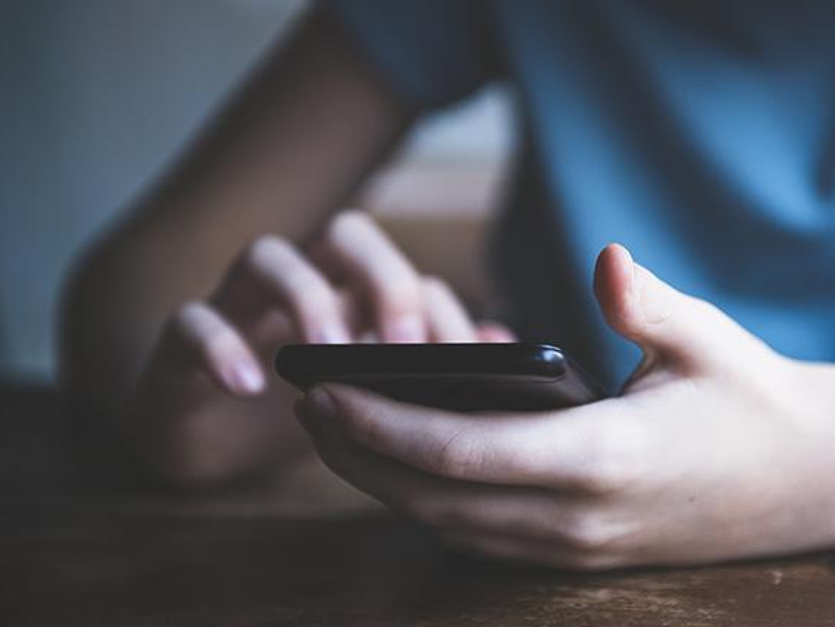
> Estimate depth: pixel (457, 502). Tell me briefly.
Looking through the camera, pixel (457, 502) is about 50.1 centimeters away.
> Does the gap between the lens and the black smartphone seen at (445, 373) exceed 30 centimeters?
yes
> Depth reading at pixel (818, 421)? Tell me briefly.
From the lens, pixel (818, 421) is about 52.6 centimeters away.
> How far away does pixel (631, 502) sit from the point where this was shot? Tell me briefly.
The camera is separated from pixel (631, 502) by 50.0 centimeters.
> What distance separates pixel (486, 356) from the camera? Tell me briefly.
Pixel (486, 356) lies at roughly 44.3 centimeters from the camera.
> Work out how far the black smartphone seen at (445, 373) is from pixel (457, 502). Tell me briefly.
The black smartphone seen at (445, 373) and pixel (457, 502) sit about 6.4 centimeters from each other.
